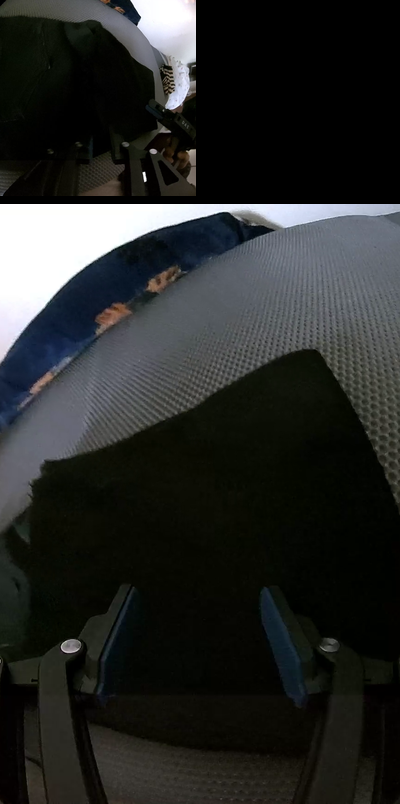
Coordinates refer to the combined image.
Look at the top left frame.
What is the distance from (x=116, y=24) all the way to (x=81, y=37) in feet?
0.788

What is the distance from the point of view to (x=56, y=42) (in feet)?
0.398

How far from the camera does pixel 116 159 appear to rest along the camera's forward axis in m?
0.064

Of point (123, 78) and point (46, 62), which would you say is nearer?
point (46, 62)

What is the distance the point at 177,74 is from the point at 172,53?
25.2 centimetres

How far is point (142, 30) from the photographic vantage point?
20.14 inches

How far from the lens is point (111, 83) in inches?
7.08

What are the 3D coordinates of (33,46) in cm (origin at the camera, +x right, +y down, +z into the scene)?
(-9.3, -7.6, 9.6)

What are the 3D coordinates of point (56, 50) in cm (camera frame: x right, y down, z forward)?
(-6.3, -7.2, 11.7)

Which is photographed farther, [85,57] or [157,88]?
[157,88]

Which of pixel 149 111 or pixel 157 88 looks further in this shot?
pixel 157 88

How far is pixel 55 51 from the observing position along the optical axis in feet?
0.382

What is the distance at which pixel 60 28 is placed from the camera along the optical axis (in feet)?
0.422

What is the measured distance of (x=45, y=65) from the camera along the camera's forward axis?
10.6 cm

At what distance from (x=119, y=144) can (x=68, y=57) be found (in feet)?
0.438

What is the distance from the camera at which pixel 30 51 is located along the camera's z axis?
92 millimetres

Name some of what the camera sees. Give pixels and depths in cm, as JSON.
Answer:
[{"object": "pants", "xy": [55, 75], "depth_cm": 11.6}]
